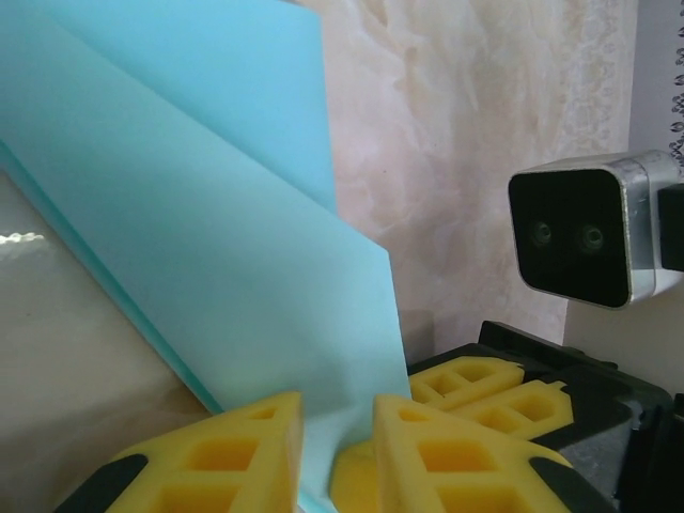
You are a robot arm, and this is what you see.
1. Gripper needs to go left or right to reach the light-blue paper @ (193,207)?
Left
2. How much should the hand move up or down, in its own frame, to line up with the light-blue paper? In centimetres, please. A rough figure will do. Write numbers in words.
Five centimetres up
